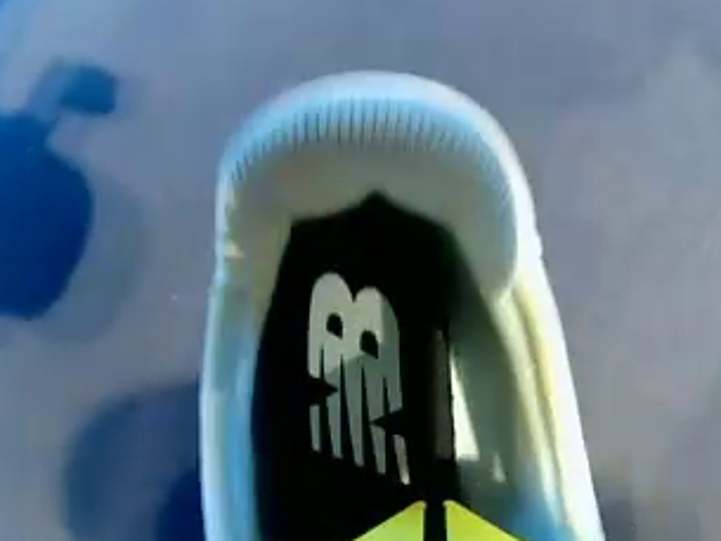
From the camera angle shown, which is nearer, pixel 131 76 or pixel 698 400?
pixel 698 400

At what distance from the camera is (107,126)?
19.3 centimetres

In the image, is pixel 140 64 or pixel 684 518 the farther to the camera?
pixel 140 64

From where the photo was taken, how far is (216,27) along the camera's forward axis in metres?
0.20

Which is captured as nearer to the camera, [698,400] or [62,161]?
[698,400]

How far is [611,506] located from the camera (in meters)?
0.16

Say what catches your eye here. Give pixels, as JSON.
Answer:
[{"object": "dark insole", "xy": [372, 327]}]

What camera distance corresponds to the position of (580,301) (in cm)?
17.5

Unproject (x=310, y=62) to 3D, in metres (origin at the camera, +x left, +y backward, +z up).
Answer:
(0.023, -0.196, 0.087)

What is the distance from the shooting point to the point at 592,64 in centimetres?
19.6

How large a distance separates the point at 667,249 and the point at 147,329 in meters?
0.21

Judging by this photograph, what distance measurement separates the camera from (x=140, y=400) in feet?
0.56

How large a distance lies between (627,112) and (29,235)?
26.7 cm

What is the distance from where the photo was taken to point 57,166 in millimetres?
191

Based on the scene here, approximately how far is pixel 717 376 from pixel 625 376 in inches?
1.89

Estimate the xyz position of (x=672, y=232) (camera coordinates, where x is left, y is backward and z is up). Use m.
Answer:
(-0.129, -0.180, 0.018)

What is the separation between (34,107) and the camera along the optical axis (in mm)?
198

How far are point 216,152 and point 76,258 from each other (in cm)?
7.2
